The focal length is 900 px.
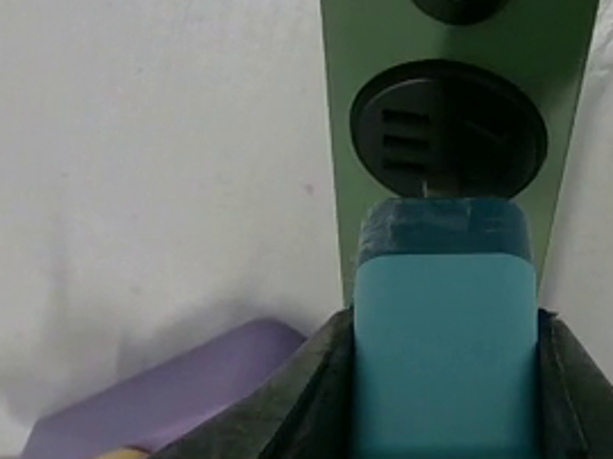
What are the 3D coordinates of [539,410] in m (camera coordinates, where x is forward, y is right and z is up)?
(0.120, 0.032, -0.025)

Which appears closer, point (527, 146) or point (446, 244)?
point (446, 244)

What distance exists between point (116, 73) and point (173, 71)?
0.55 inches

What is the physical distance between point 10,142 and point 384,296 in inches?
5.73

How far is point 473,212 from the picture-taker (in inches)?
5.48

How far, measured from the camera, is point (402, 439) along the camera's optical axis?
92 mm

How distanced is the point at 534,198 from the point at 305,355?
6.9cm

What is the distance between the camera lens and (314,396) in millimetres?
114

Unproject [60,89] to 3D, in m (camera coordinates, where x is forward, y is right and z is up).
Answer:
(0.226, -0.057, 0.033)

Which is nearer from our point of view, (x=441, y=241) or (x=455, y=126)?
(x=441, y=241)

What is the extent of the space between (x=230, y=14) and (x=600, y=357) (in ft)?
0.484

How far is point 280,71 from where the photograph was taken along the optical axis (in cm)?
20.3

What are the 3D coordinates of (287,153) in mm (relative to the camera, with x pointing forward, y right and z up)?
(223, -4, 19)

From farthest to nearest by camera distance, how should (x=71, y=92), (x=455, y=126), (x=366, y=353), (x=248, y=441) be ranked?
(x=71, y=92) → (x=455, y=126) → (x=366, y=353) → (x=248, y=441)

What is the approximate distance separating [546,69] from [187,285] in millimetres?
158

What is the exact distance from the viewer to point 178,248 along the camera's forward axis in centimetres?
26.6

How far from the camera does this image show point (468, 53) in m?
0.149

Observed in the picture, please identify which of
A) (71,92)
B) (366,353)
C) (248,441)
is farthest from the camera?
(71,92)

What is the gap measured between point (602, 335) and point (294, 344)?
9.5cm

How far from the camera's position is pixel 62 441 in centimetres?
35.2

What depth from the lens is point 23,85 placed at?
0.228 m

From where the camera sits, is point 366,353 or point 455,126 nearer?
point 366,353

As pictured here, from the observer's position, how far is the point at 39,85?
0.227m
